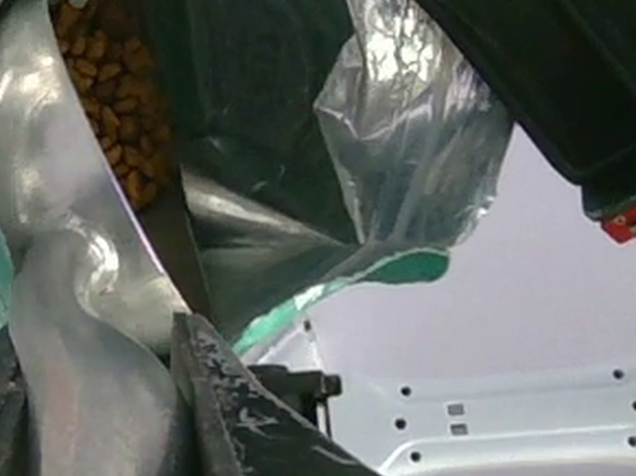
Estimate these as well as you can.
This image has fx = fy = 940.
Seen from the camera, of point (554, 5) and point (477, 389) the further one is point (477, 389).
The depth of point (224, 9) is 22.2cm.
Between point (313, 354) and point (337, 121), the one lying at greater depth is point (313, 354).
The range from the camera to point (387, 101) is 23.1cm.
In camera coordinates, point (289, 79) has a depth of 22.8cm.
